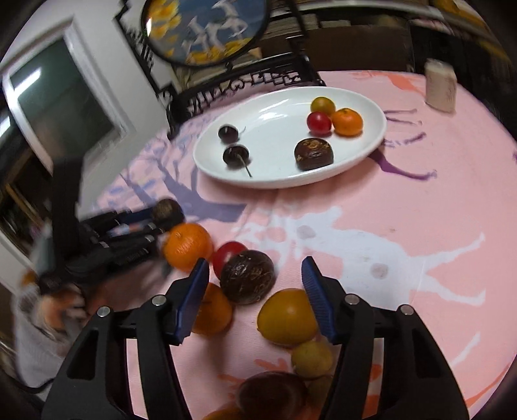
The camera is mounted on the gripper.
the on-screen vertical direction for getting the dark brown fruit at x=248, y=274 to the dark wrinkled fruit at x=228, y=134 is up
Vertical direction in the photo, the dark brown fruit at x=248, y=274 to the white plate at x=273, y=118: up.
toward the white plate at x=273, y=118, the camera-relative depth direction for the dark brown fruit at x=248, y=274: farther
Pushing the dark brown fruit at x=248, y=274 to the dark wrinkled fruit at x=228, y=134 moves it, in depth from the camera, farther
